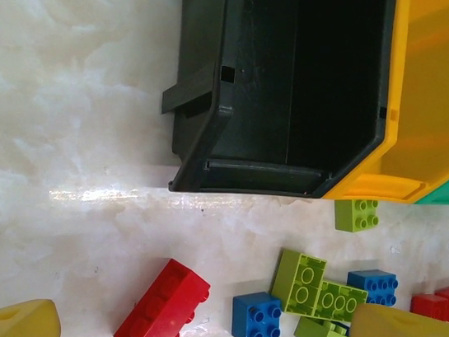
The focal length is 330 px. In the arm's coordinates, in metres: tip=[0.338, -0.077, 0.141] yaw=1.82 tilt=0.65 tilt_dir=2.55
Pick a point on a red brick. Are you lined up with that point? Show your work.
Red brick: at (162, 315)
Spot straight below the gripper: (105, 246)
Gap right in the image ≈ 0.027 m
Gap up in the image ≈ -0.039 m
Image right, in the arm's axes = (cos(yaw), sin(yaw)) = (cos(1.82), sin(1.82)) = (-0.247, 0.969)
Image up, in the arm's axes = (-sin(yaw), cos(yaw)) = (-0.969, -0.247)
Move = gap right * image right + gap up * image up = 0.027 * (-0.247, 0.969) + (-0.039) * (-0.969, -0.247) = (0.031, 0.036) m
Target = tip + move = (0.338, -0.077) + (0.031, 0.036) = (0.369, -0.041) m
Length of the move = sqrt(0.031^2 + 0.036^2) = 0.048 m
Lined up (within 0.02 m)? 0.048 >= 0.02, so no
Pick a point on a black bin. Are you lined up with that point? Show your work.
Black bin: at (290, 91)
Spot straight below the gripper: (105, 246)
Gap right in the image ≈ 0.143 m
Gap up in the image ≈ 0.115 m
Image right, in the arm's axes = (cos(yaw), sin(yaw)) = (cos(1.82), sin(1.82)) = (-0.247, 0.969)
Image up, in the arm's axes = (-sin(yaw), cos(yaw)) = (-0.969, -0.247)
Move = gap right * image right + gap up * image up = 0.143 * (-0.247, 0.969) + 0.115 * (-0.969, -0.247) = (-0.147, 0.110) m
Target = tip + move = (0.338, -0.077) + (-0.147, 0.110) = (0.191, 0.033) m
Length of the move = sqrt((-0.147)^2 + 0.110^2) = 0.184 m
Lined up (within 0.02 m)? 0.184 >= 0.02, so no
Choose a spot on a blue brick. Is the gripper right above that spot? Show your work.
Blue brick: at (257, 317)
Spot straight below the gripper: (105, 246)
Gap right in the image ≈ 0.106 m
Gap up in the image ≈ -0.059 m
Image right, in the arm's axes = (cos(yaw), sin(yaw)) = (cos(1.82), sin(1.82)) = (-0.247, 0.969)
Image up, in the arm's axes = (-sin(yaw), cos(yaw)) = (-0.969, -0.247)
Move = gap right * image right + gap up * image up = 0.106 * (-0.247, 0.969) + (-0.059) * (-0.969, -0.247) = (0.031, 0.117) m
Target = tip + move = (0.338, -0.077) + (0.031, 0.117) = (0.369, 0.040) m
Length of the move = sqrt(0.031^2 + 0.117^2) = 0.121 m
Lined up (within 0.02 m)? 0.121 >= 0.02, so no
